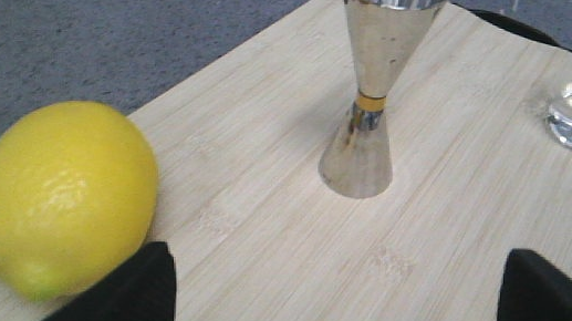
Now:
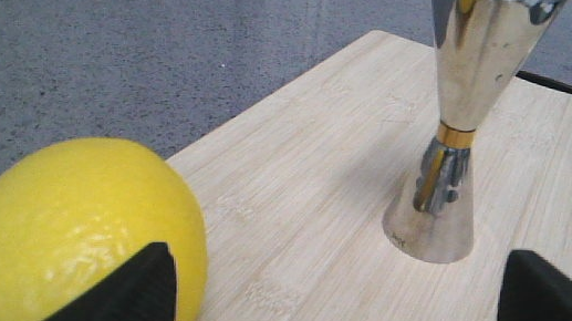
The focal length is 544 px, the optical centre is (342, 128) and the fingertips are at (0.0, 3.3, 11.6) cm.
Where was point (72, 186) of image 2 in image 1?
[49, 147]
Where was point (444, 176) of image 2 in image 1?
[361, 131]
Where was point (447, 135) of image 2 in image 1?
[361, 101]
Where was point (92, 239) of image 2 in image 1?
[59, 188]
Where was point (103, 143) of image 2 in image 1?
[77, 107]
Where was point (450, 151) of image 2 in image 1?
[365, 112]
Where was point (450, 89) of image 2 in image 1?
[359, 66]
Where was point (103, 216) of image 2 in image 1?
[68, 171]
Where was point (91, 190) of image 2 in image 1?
[62, 150]
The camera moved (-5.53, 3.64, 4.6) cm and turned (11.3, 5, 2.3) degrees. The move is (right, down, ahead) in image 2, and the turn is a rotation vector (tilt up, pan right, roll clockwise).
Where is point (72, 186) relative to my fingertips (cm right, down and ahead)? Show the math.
Match in image 1: (49, 147)
Lens distortion: small
Without the rotation = (49, 147) rotated by (-11.3, -5, -2.3) degrees = (-22, 275)
Disparity in x = -22 - 72 = -94 px
Pixels from centre = -22 - 342 = -364 px
Depth = (focal length * move right - pixels from centre * move ahead) / disparity = (544 * (-5.53) - (-364) * 4.6) / (-94) = (-3008.32 - (-1674.4)) / (-94) = -1333.92 / (-94) = 14.2 cm
Right of the camera = (x - centre x) * depth / focal length = (72 - 342) * 14.2 / 544 = -7.0 cm
Down from the camera = (y - centre y) * depth / focal length = (186 - 128) * 14.2 / 544 = 1.5 cm
From the fingertips = (right, down, depth) - fingertips = (-7.0, 1.5, 14.2) - (0.0, 3.3, 11.6) = (-7.0, -1.8, 2.6) cm
If I closed now, would that point be between the fingertips? no
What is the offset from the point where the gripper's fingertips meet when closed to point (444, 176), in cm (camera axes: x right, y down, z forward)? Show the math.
Match in image 1: (361, 131)
Lens distortion: small
Without the rotation = (361, 131) rotated by (-11.3, -5, -2.3) degrees = (316, 240)
Disparity in x = 316 - 444 = -128 px
Pixels from centre = 316 - 342 = -26 px
Depth = (focal length * move right - pixels from centre * move ahead) / disparity = (544 * (-5.53) - (-26) * 4.6) / (-128) = (-3008.32 - (-119.6)) / (-128) = -2888.72 / (-128) = 22.6 cm
Right of the camera = (x - centre x) * depth / focal length = (444 - 342) * 22.6 / 544 = 4.2 cm
Down from the camera = (y - centre y) * depth / focal length = (176 - 128) * 22.6 / 544 = 2.0 cm
From the fingertips = (right, down, depth) - fingertips = (4.2, 2.0, 22.6) - (0.0, 3.3, 11.6) = (4.2, -1.3, 11.0) cm
If I closed now, would that point be between the fingertips? no
